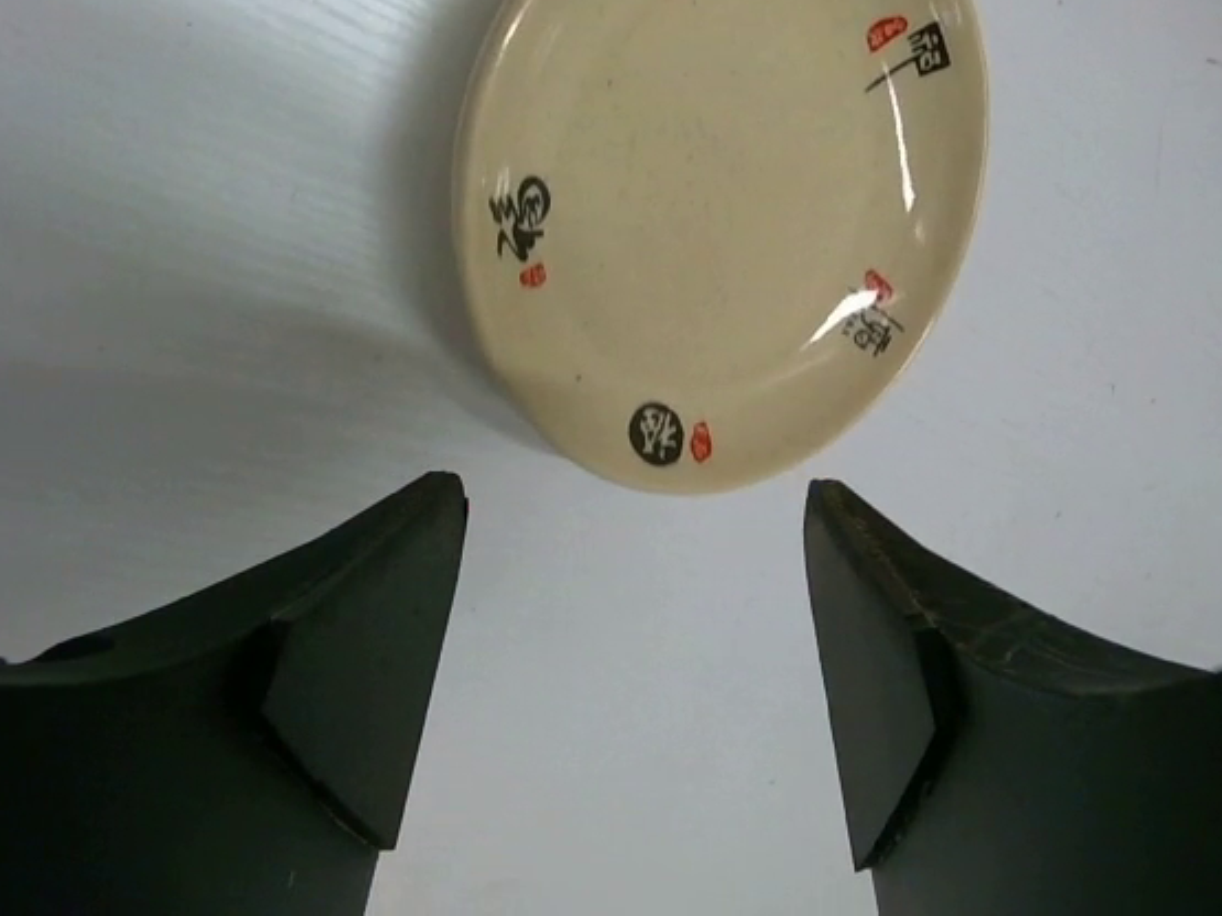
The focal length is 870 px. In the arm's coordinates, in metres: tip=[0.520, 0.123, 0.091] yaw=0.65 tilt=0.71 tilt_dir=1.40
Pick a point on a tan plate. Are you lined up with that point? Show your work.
Tan plate: pixel (725, 135)
Where the gripper would land if lowered vertically: (514, 390)
Gap right in the image ≈ 0.066 m
Gap up in the image ≈ 0.048 m
Image right, in the arm's axes = (cos(yaw), sin(yaw)) = (cos(0.65), sin(0.65)) = (0.796, 0.605)
Image up, in the arm's axes = (-sin(yaw), cos(yaw)) = (-0.605, 0.796)
Move = gap right × image right + gap up × image up = 0.066 × (0.796, 0.605) + 0.048 × (-0.605, 0.796) = (0.023, 0.078) m
New position = tip + move = (0.520, 0.123) + (0.023, 0.078) = (0.543, 0.201) m
Length of the move = √(0.023² + 0.078²) = 0.081 m
Lined up (within 0.02 m)? 0.081 ≥ 0.02, so no
